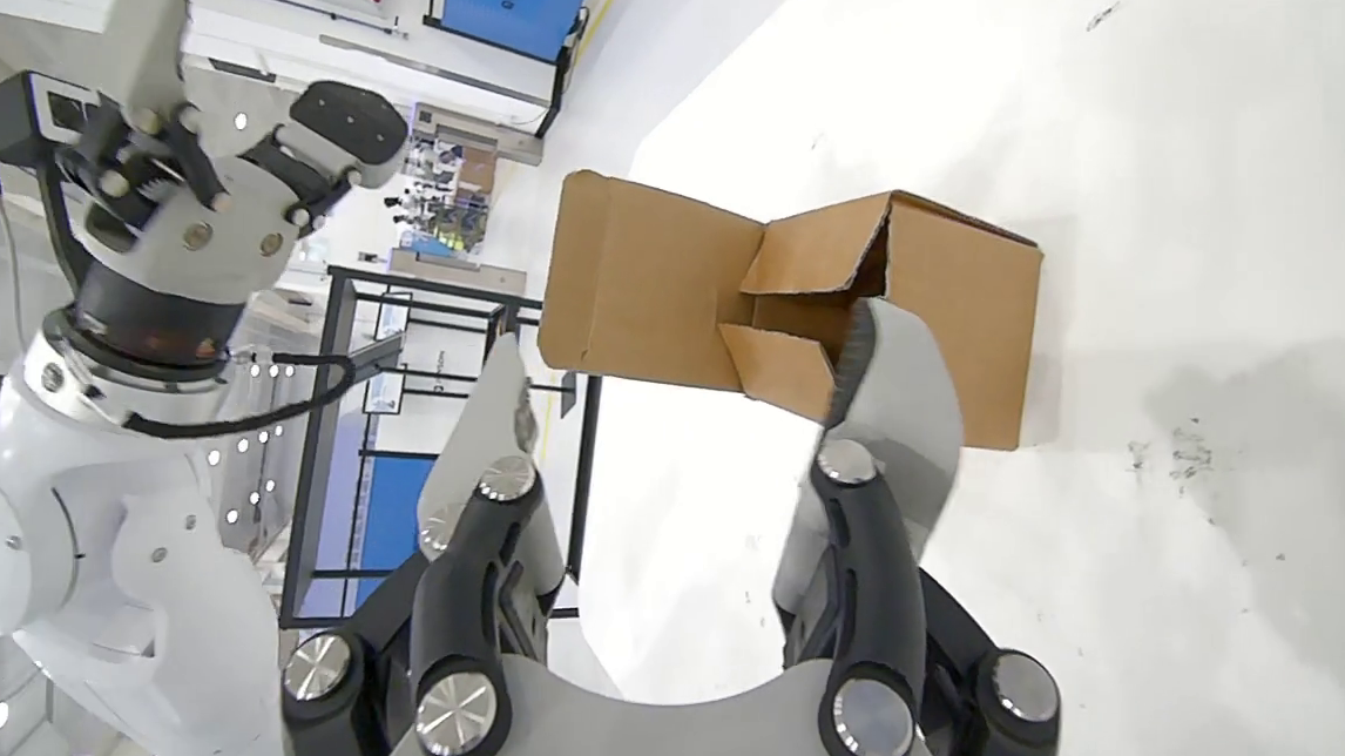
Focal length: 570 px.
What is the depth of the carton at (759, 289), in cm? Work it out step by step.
Physical size: about 19.3 cm
Opposite edges: (552, 254), (1031, 335)
Apparent size = sqrt((1031 - 552)^2 + (335 - 254)^2) = 486 px
Distance from the camera = focal length * physical size / apparent size = 570 * 19.3 / 486 = 22.6 cm
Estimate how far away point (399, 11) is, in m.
3.962
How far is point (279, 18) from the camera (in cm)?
352.7
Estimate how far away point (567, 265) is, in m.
0.229
